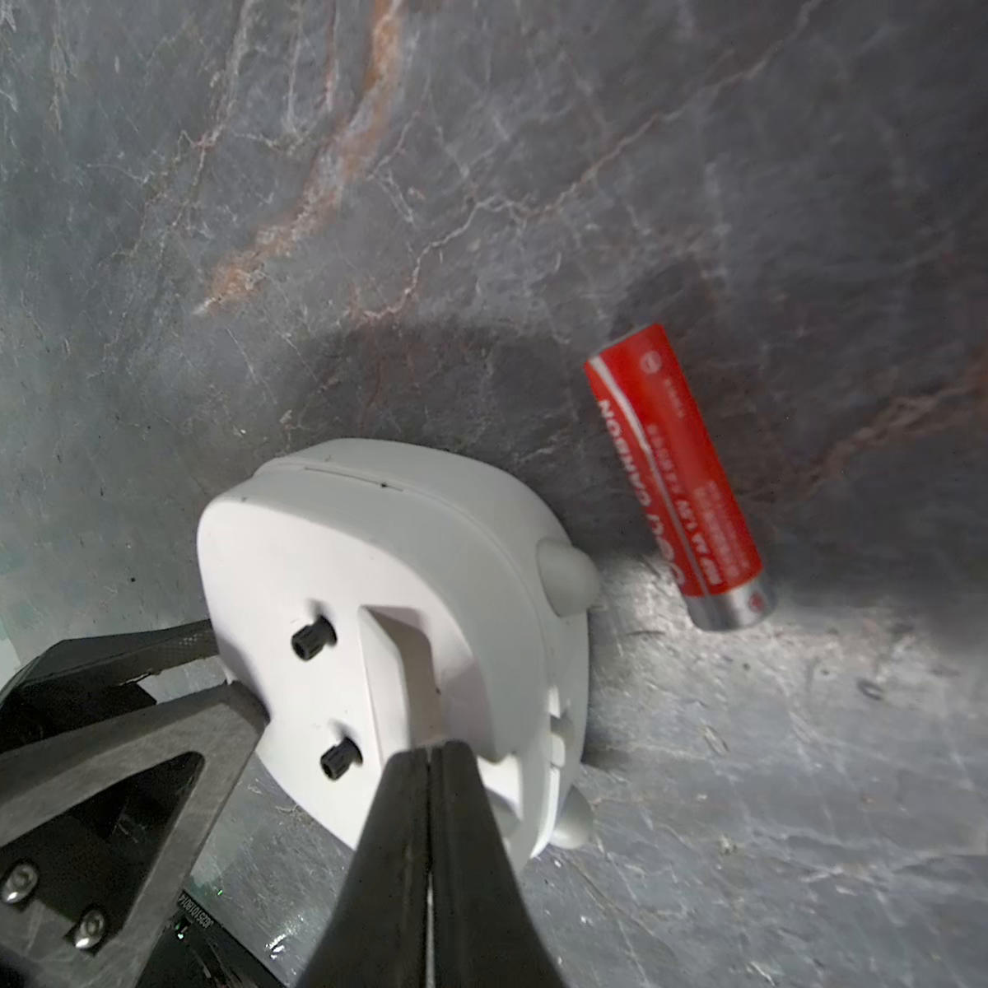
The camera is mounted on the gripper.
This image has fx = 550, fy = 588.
Camera distance of the red battery at column 636, row 375 in centimeters? Its depth is about 8.6 cm.
How long is the red battery at column 636, row 375 please in centimeters? It's about 4.7 cm long.
